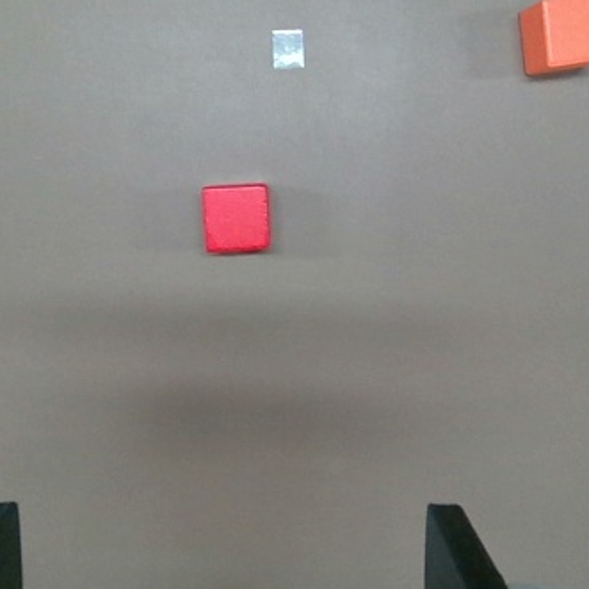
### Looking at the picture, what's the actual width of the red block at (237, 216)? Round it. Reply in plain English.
To fit around the red block at (237, 216), the fingers should spread 2 in.

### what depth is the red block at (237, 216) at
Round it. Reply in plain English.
The red block at (237, 216) is at a depth of 20 in.

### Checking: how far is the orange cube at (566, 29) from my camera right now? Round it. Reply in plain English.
The orange cube at (566, 29) appears at a camera distance of 20 in.

